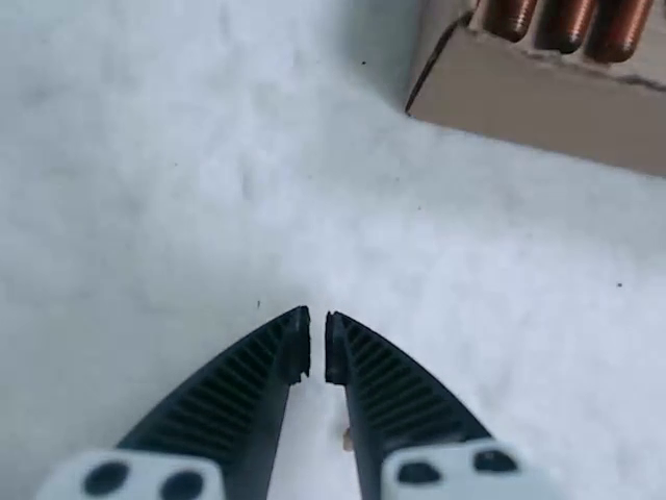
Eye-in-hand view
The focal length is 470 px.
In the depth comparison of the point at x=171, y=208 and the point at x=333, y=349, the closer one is the point at x=333, y=349.
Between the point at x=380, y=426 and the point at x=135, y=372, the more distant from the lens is the point at x=135, y=372.
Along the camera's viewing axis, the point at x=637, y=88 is 10.6 centimetres out.
